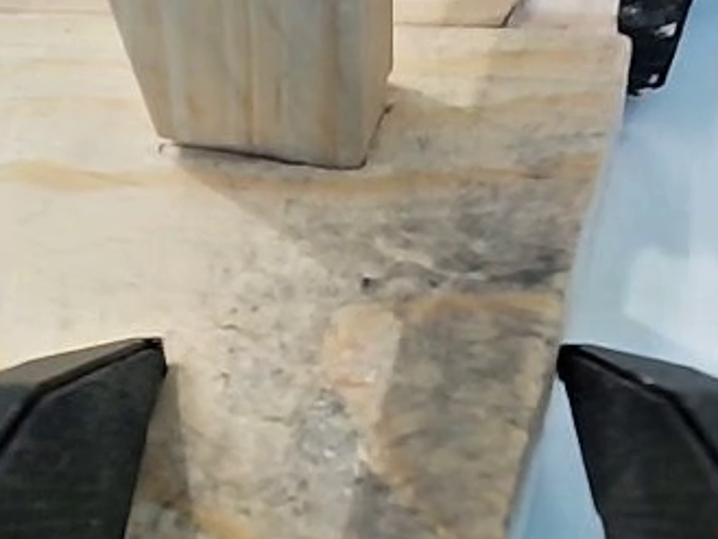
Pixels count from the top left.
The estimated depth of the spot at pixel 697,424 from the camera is 6.5 centimeters.
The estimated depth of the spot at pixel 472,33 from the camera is 12.7 centimeters.
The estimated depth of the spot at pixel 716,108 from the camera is 14.5 centimeters.
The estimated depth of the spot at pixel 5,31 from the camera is 16.0 centimeters.
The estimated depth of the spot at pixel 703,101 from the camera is 14.7 centimeters.
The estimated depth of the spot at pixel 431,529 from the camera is 7.9 centimeters.
